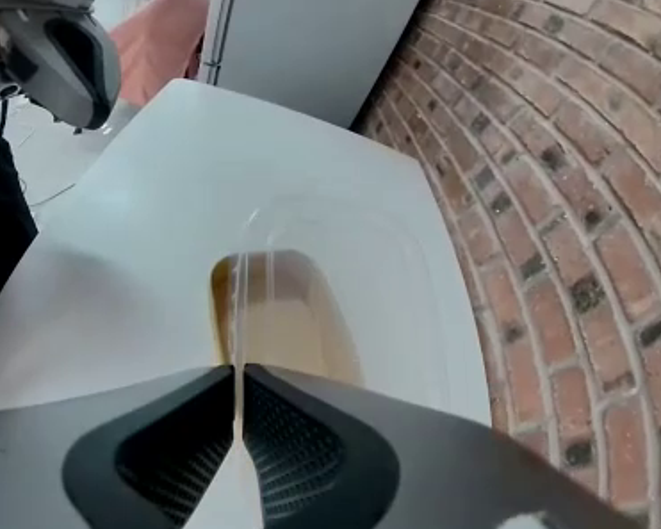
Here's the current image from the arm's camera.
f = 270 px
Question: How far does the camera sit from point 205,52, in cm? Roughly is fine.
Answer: Approximately 58 centimetres

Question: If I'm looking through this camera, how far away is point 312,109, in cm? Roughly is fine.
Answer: Approximately 82 centimetres

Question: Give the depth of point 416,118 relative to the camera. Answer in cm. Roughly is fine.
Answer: Approximately 68 centimetres

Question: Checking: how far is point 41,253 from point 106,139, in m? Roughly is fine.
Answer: Approximately 1.32 metres

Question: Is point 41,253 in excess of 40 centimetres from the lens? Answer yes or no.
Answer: No

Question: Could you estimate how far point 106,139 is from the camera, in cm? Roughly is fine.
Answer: Approximately 96 centimetres

